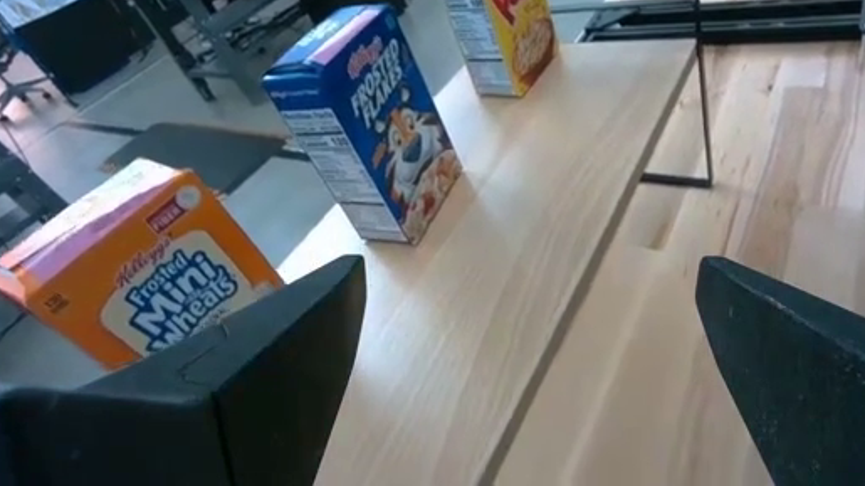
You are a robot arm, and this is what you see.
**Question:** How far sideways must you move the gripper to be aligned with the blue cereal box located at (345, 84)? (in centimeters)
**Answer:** Close to 8.1 cm to the left.

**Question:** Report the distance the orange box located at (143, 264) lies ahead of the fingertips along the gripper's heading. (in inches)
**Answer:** Looks like 3.6 in.

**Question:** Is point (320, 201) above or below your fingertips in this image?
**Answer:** Point (320, 201) appears above the fingertips in the image.

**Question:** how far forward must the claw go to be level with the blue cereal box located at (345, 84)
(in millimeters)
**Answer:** Estimated 171 mm.

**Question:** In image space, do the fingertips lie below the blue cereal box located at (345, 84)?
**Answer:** Yes.

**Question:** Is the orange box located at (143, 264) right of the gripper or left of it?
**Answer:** The orange box located at (143, 264)? left.

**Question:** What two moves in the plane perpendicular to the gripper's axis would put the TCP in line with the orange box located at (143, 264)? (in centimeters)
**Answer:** Move the gripper 14.5 cm to the left and 4.5 cm down.

